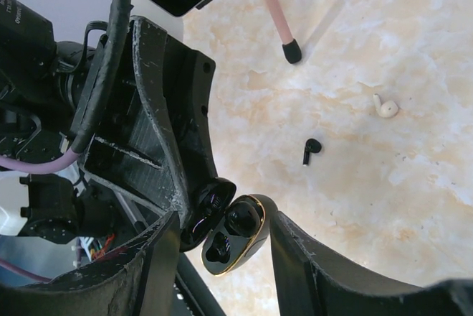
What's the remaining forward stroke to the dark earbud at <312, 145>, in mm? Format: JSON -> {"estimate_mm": 169}
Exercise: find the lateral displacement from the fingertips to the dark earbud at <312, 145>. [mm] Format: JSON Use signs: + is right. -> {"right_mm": 93}
